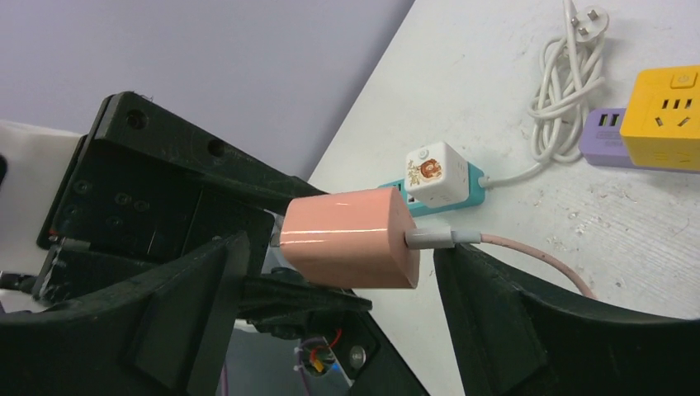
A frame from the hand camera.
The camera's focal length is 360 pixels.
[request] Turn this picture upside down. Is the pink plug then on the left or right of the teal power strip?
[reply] right
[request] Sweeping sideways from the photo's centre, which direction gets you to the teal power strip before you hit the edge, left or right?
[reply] right
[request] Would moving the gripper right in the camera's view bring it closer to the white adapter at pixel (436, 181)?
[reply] yes
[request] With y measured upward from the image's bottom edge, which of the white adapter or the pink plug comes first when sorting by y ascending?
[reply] the pink plug
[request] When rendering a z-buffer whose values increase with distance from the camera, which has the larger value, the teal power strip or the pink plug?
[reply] the teal power strip
